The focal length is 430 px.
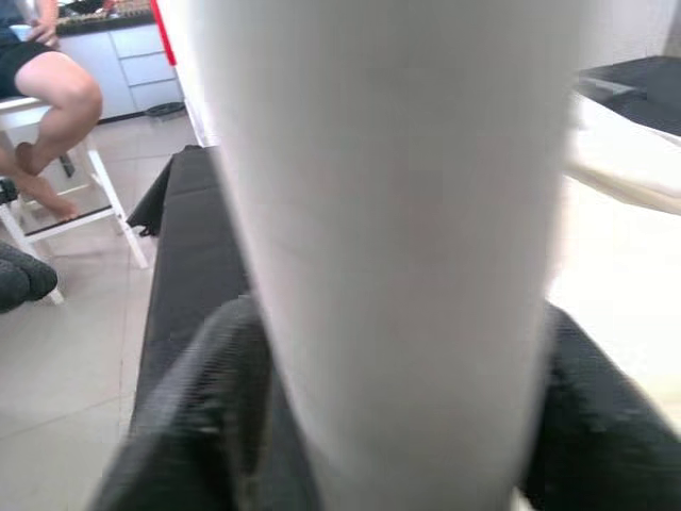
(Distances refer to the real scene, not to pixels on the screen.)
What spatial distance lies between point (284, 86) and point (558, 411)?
0.057 meters

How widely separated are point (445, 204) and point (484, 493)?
4.4 centimetres

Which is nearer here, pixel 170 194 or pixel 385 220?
pixel 385 220

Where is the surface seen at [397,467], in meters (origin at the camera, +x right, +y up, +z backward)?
(0.008, -0.030, -0.060)

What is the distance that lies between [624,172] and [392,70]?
0.288m

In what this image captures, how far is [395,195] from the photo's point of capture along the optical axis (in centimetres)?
4.9

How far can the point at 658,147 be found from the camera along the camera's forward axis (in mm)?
274

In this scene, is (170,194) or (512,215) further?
(170,194)

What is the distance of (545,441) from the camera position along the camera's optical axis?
0.063 m

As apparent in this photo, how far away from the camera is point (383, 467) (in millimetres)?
61

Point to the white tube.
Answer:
(395, 245)

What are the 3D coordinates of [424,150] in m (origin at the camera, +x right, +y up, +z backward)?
(0.009, 0.011, -0.046)

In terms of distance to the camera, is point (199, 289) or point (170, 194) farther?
point (170, 194)

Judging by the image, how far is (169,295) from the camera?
1.199ft

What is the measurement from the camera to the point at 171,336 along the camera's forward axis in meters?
0.326

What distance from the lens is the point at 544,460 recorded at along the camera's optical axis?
63mm

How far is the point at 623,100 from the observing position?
51.0cm

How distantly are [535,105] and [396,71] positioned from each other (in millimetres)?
15
